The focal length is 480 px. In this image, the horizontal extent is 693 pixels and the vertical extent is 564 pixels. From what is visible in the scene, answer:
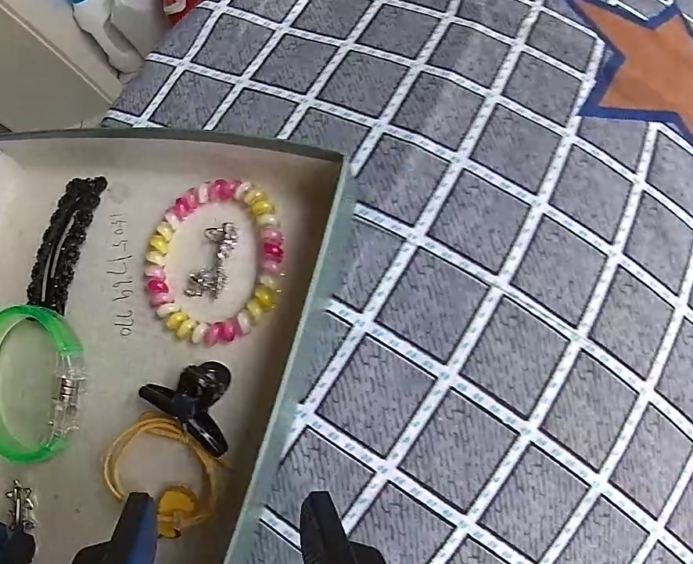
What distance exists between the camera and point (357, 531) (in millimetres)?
173

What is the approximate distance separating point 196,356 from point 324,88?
14.8cm

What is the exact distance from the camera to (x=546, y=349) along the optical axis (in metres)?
0.186

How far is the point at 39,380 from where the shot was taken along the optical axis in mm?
202

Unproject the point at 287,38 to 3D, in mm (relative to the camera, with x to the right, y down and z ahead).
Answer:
(-24, -139, 249)

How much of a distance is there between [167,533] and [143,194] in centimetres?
16.2

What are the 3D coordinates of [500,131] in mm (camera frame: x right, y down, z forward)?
(75, -72, 214)

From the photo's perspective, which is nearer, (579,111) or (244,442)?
(244,442)

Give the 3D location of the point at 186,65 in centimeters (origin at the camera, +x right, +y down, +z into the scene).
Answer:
(-8.3, -12.9, 25.0)

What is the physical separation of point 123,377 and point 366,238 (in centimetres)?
12.4

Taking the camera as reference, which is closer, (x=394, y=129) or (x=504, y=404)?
(x=504, y=404)

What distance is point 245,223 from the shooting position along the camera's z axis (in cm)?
20.9

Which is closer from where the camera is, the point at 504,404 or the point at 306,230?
the point at 504,404

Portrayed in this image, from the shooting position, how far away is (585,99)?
8.45 inches

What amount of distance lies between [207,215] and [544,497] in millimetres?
189

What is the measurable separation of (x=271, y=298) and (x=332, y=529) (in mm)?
114

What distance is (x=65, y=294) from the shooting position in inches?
8.15

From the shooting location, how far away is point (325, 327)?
0.652 feet

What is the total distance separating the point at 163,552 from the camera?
17.4 centimetres

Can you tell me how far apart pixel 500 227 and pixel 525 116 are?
63 millimetres

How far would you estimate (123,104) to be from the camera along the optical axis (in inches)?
9.73
